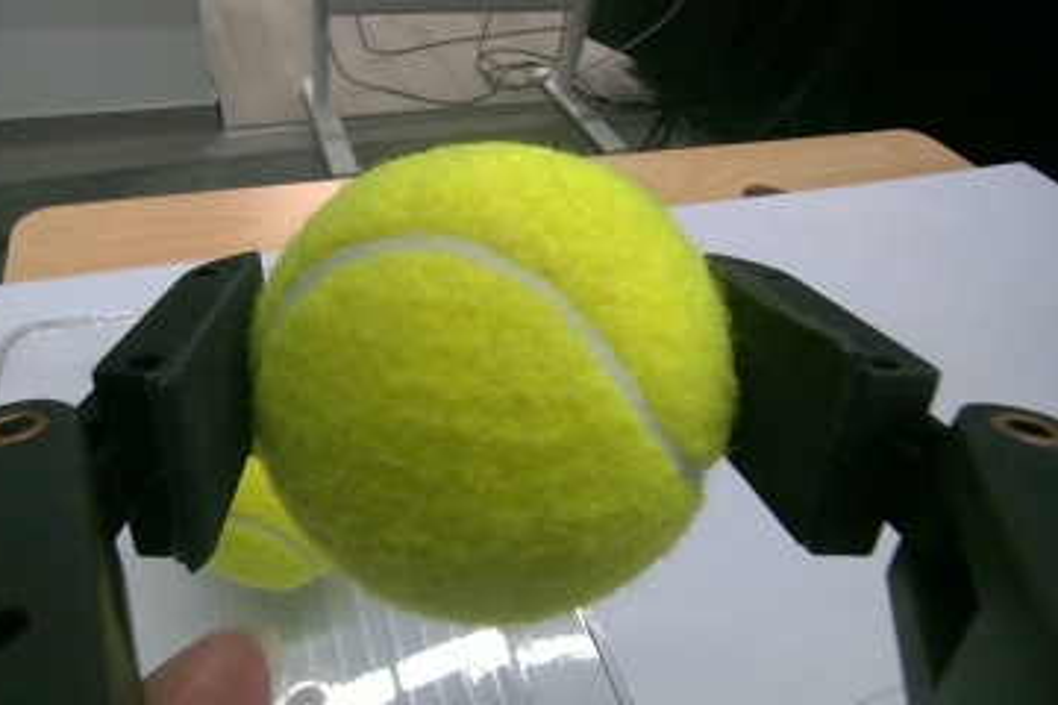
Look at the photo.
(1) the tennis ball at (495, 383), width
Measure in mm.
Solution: 67
